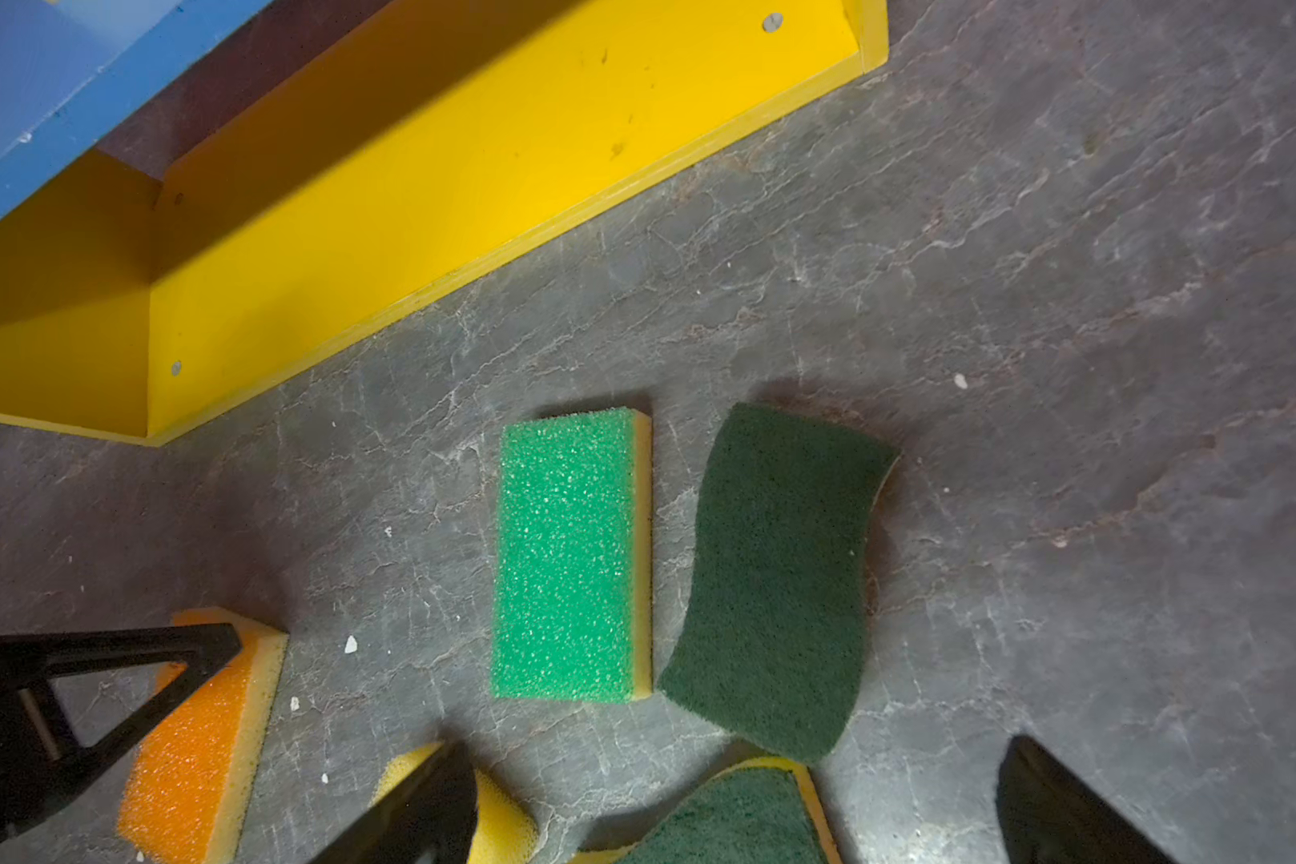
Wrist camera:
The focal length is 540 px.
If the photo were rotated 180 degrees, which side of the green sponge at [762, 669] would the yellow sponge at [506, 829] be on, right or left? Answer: right
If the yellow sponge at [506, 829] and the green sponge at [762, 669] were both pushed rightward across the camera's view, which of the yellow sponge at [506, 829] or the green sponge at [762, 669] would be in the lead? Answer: the green sponge
